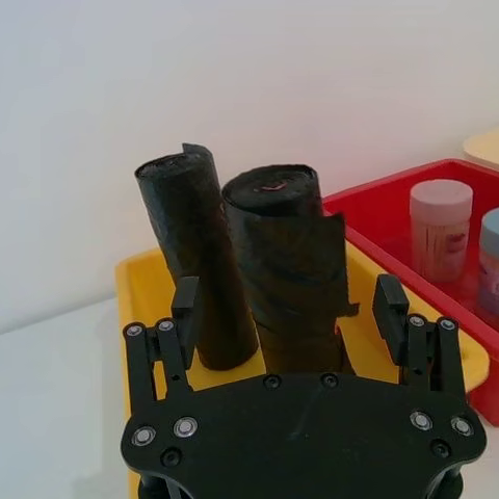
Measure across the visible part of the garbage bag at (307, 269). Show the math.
True span ≈ 5.1 cm
Opposite edges: (243, 285), (345, 261)
Span in the image = √((345 − 243)² + (285 − 261)²) = 105 px
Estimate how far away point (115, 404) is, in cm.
30.8
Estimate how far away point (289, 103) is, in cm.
43.2
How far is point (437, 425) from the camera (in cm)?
10.2
